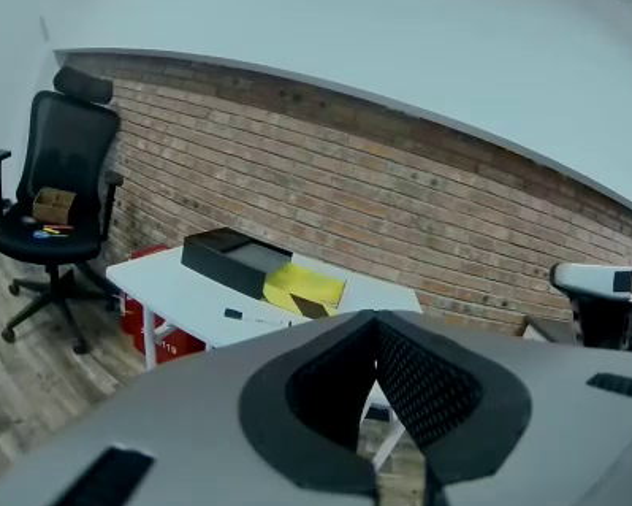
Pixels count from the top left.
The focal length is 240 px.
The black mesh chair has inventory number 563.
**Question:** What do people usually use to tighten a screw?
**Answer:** A screwdriver

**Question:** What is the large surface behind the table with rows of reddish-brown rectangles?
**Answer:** It is a brick wall.

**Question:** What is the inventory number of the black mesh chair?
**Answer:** 563

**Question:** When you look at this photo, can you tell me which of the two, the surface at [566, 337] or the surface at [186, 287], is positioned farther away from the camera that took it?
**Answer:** surface at [566, 337]

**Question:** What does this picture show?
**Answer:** It shows a tilted view of a room with a brick wall, a black office chair, and a white table with an open black box and something yellow on it, with dark gripper jaws in the foreground.

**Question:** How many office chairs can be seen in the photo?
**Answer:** There is one office chair.

